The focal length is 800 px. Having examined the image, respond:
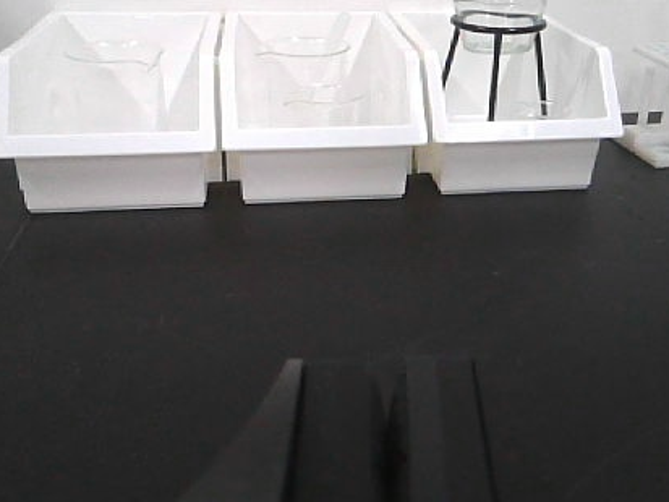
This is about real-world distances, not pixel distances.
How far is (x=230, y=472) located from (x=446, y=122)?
542 millimetres

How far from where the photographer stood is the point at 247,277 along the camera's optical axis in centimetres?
52.6

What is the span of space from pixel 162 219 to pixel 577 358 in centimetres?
32.1

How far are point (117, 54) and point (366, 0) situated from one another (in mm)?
243

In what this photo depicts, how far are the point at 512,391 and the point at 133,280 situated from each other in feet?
0.822

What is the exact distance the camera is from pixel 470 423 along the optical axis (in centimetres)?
9.6

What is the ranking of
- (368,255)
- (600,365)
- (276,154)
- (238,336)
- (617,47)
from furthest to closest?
(617,47) > (276,154) > (368,255) > (238,336) > (600,365)

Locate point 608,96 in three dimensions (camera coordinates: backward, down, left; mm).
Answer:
(-629, -125, -220)

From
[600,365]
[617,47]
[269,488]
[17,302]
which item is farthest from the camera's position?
[617,47]

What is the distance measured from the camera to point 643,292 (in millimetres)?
504

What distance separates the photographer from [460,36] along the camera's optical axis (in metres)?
0.660

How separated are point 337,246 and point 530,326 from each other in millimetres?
155

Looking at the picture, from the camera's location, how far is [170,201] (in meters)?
0.622

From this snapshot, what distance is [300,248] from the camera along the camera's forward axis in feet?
1.844

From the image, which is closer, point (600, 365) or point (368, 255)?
point (600, 365)

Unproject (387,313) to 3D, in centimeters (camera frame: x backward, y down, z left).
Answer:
(-48.4, 3.8, -3.2)

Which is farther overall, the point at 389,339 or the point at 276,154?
the point at 276,154

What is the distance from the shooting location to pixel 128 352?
450 millimetres

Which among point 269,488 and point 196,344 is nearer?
point 269,488

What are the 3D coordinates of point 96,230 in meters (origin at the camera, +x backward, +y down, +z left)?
(-0.591, -0.015, 0.171)

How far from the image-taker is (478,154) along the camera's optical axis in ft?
2.053

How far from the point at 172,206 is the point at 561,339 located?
0.316 meters

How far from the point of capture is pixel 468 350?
447 mm
